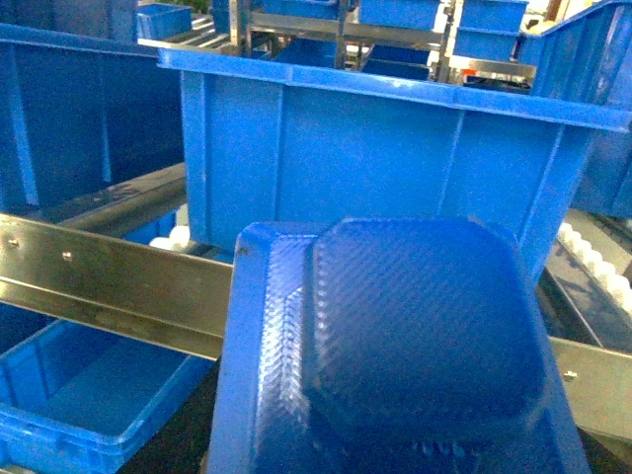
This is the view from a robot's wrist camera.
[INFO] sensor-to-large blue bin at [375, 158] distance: 0.309 metres
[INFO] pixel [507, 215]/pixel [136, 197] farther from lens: Pixel [136, 197]
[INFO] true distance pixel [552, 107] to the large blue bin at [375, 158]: 0.122 metres
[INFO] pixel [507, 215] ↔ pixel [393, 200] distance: 0.088 metres
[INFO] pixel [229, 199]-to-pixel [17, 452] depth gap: 0.302 metres
